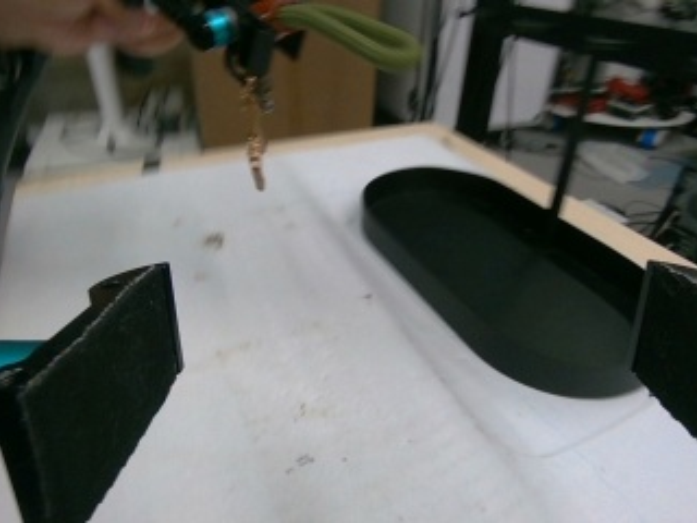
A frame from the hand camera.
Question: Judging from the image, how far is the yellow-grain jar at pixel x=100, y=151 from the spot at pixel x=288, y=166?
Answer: No yellow-grain jar visible

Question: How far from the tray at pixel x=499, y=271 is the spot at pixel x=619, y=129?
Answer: 2.751 metres

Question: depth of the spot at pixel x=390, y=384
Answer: 0.299 metres

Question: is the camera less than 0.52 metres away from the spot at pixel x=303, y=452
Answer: Yes

